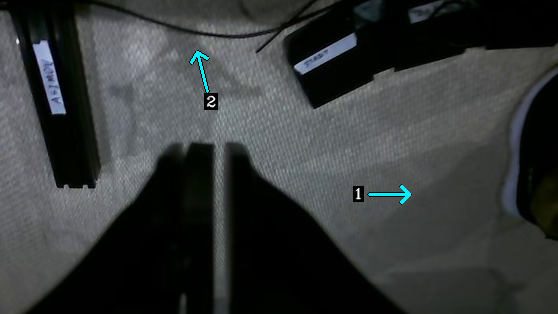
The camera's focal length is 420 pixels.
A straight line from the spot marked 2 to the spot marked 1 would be 13in long.
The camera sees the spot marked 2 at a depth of 17in.
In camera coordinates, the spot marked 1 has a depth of 22in.
